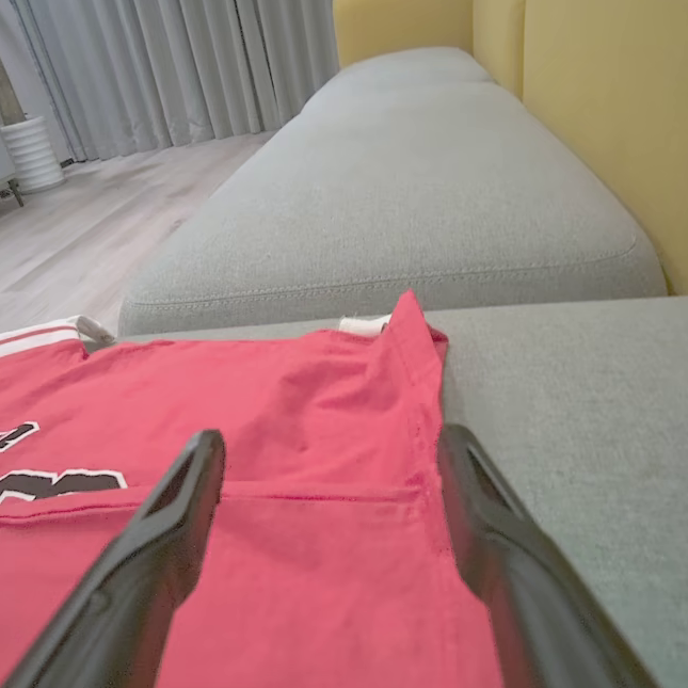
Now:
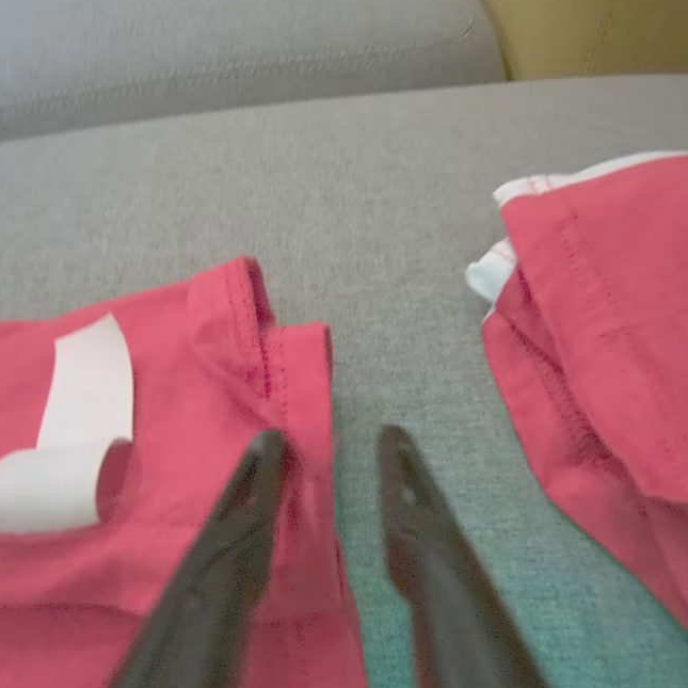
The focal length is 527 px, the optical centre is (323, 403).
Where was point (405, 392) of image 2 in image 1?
[674, 581]
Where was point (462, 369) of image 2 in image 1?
out of view
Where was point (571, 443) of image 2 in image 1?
out of view
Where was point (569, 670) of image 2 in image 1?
out of view
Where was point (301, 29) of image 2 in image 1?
[481, 246]
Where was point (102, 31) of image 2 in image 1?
[315, 245]
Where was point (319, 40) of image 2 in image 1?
[497, 255]
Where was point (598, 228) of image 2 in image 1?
out of view
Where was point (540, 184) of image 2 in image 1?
out of view
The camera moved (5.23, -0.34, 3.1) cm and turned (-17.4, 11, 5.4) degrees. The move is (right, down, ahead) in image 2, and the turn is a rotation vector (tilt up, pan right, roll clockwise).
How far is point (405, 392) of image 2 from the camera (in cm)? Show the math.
In image 1: (674, 581)
Lens distortion: small
Corrected for the turn = (674, 581) rotated by (17.4, -11, -5.4) degrees = (538, 381)
Disparity in x = 538 - 405 = 133 px
Pixels from centre = 538 - 323 = 215 px
Depth = (focal length * move right - pixels from centre * move ahead) / disparity = (527 * 5.23 - 215 * 3.1) / 133 = (2756.21 - 666.5) / 133 = 2089.71 / 133 = 15.7 cm
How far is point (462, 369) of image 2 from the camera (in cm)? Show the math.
In image 1: out of view, so can't triangulate
Depth by eye: about 15.6 cm
